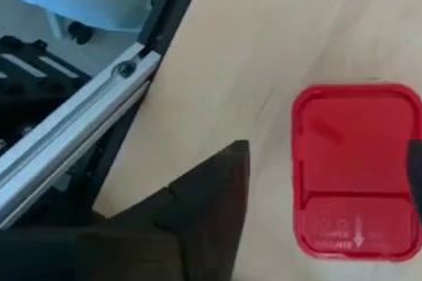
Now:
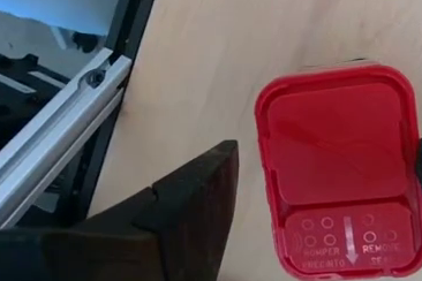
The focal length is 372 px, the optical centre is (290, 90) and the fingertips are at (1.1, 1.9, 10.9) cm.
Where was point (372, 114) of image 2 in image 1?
[389, 122]
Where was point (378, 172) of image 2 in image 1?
[389, 171]
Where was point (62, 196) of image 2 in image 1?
[75, 176]
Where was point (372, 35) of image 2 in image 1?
[382, 59]
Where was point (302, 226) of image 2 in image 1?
[320, 210]
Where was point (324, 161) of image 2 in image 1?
[346, 157]
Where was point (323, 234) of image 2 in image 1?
[337, 218]
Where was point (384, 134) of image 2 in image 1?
[398, 140]
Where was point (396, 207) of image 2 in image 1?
[400, 202]
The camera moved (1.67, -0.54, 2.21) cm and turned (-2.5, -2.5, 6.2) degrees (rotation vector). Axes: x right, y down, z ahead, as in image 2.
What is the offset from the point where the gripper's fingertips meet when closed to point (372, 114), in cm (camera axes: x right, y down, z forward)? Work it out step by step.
Same point in image 1: (389, 122)
Lens distortion: small
With the camera's turn undone = (389, 122) rotated by (2.5, 2.5, -6.2) degrees = (408, 94)
Parallax in x = 408 - 372 = 36 px
Pixels from centre = 408 - 290 = 118 px
Depth = (focal length × move right - pixels from centre × move ahead) / parallax = (372 × 1.67 - 118 × 2.21) / 36 = (621.24 - 260.78) / 36 = 360.46 / 36 = 10.0 cm
Right of the camera = (x - centre x) × depth / focal length = (372 - 290) × 10.0 / 372 = 2.2 cm
Down from the camera = (y - centre y) × depth / focal length = (114 - 90) × 10.0 / 372 = 0.6 cm
Offset = (right, down, depth) - fingertips = (2.2, 0.6, 10.0) - (1.1, 1.9, 10.9) = (1.1, -1.3, -0.9) cm
Would closing now pinch that exact spot? maybe
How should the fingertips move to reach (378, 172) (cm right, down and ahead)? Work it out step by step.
Same point in image 1: (389, 171)
Lens distortion: small
With the camera's turn undone = (389, 171) rotated by (2.5, 2.5, -6.2) degrees = (413, 143)
Parallax in x = 413 - 378 = 35 px
Pixels from centre = 413 - 290 = 123 px
Depth = (focal length × move right - pixels from centre × move ahead) / parallax = (372 × 1.67 - 123 × 2.21) / 35 = (621.24 - 271.83) / 35 = 349.41 / 35 = 10.0 cm
Right of the camera = (x - centre x) × depth / focal length = (378 - 290) × 10.0 / 372 = 2.4 cm
Down from the camera = (y - centre y) × depth / focal length = (172 - 90) × 10.0 / 372 = 2.2 cm
Offset = (right, down, depth) - fingertips = (2.4, 2.2, 10.0) - (1.1, 1.9, 10.9) = (1.3, 0.3, -0.9) cm
Would closing now pinch that exact spot? yes
